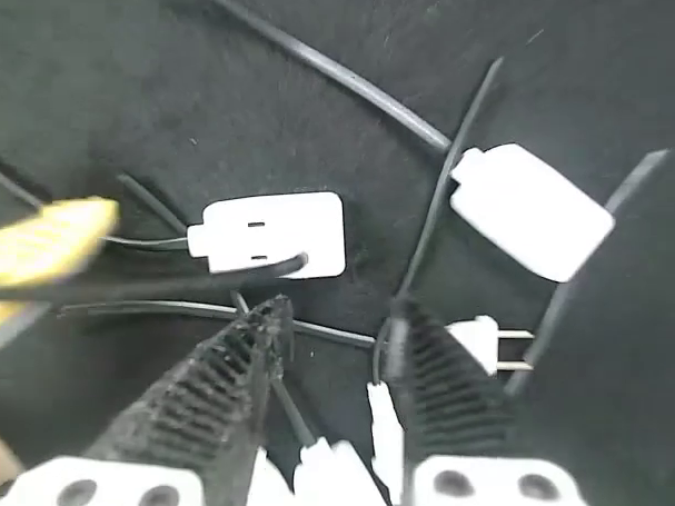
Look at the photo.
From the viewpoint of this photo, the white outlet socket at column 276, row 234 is 181 mm away.
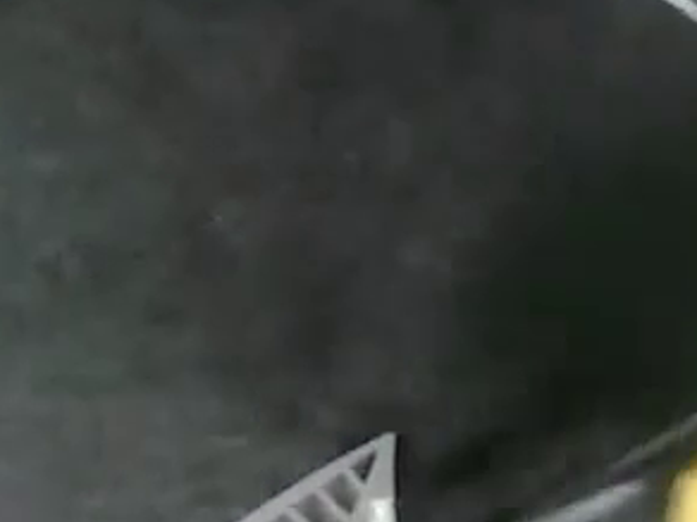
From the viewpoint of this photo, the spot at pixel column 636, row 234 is 113 mm away.
